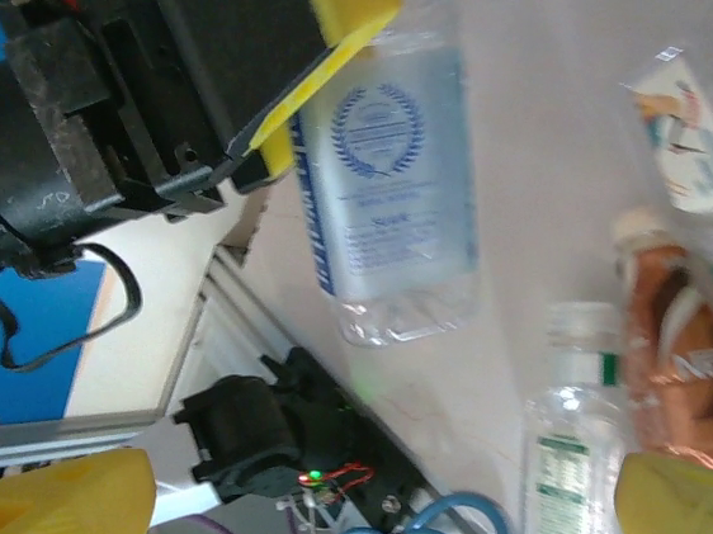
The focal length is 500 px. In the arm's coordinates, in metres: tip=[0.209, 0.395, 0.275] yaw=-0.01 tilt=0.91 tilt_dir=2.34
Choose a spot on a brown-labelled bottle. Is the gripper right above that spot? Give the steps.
Brown-labelled bottle: pixel (692, 360)
Spot straight below the gripper: (656, 407)
Error right in the image: about 0.015 m
Error up in the image: about 0.023 m
Image right, in the arm's axes = (cos(yaw), sin(yaw)) = (cos(-0.01), sin(-0.01)) = (1.000, -0.010)
Image up, in the arm's axes = (-sin(yaw), cos(yaw)) = (0.010, 1.000)
Move = error right * image right + error up * image up = 0.015 * (1.000, -0.010) + 0.023 * (0.010, 1.000) = (0.015, 0.023) m
Target = tip + move = (0.209, 0.395) + (0.015, 0.023) = (0.224, 0.418) m
Distance to move = sqrt(0.015^2 + 0.023^2) = 0.027 m
Lined up (within 0.02 m)? 0.027 >= 0.02, so no
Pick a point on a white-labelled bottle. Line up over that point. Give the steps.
White-labelled bottle: pixel (688, 132)
Spot straight below the gripper: (656, 407)
Error right in the image: about 0.023 m
Error up in the image: about 0.132 m
Image right, in the arm's axes = (cos(yaw), sin(yaw)) = (cos(-0.01), sin(-0.01)) = (1.000, -0.010)
Image up, in the arm's axes = (-sin(yaw), cos(yaw)) = (0.010, 1.000)
Move = error right * image right + error up * image up = 0.023 * (1.000, -0.010) + 0.132 * (0.010, 1.000) = (0.024, 0.132) m
Target = tip + move = (0.209, 0.395) + (0.024, 0.132) = (0.233, 0.527) m
Distance to move = sqrt(0.024^2 + 0.132^2) = 0.134 m
Lined up to begin with (within 0.02 m)? 0.134 >= 0.02, so no
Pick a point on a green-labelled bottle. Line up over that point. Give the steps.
Green-labelled bottle: pixel (562, 468)
Spot straight below the gripper: (656, 407)
Error right in the image: about -0.049 m
Error up in the image: about -0.035 m
Image right, in the arm's axes = (cos(yaw), sin(yaw)) = (cos(-0.01), sin(-0.01)) = (1.000, -0.010)
Image up, in the arm's axes = (-sin(yaw), cos(yaw)) = (0.010, 1.000)
Move = error right * image right + error up * image up = -0.049 * (1.000, -0.010) + (-0.035) * (0.010, 1.000) = (-0.049, -0.035) m
Target = tip + move = (0.209, 0.395) + (-0.049, -0.035) = (0.160, 0.360) m
Distance to move = sqrt((-0.049)^2 + (-0.035)^2) = 0.060 m
Lined up to begin with (within 0.02 m)? 0.060 >= 0.02, so no
